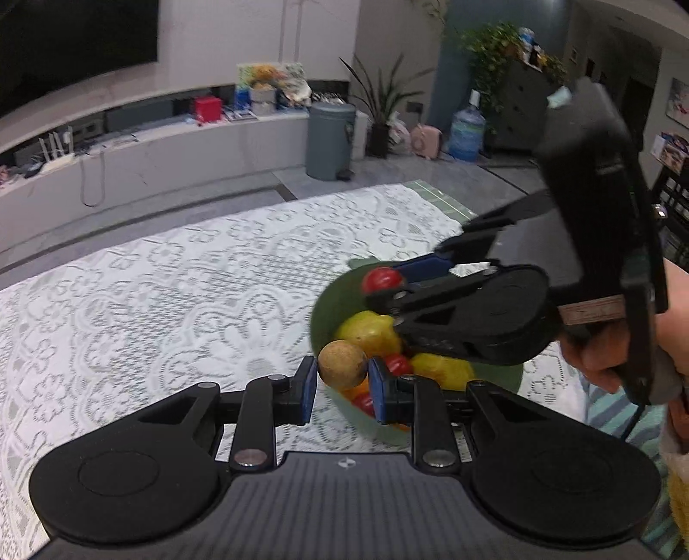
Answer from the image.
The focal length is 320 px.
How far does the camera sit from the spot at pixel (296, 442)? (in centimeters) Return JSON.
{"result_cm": 26.4}
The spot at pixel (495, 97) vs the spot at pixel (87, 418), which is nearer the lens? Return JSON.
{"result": "spot at pixel (87, 418)"}
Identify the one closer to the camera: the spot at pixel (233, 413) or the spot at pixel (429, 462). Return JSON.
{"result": "spot at pixel (429, 462)"}
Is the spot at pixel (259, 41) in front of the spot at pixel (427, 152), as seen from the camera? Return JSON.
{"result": true}
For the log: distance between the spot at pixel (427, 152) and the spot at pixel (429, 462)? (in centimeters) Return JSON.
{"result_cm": 237.7}
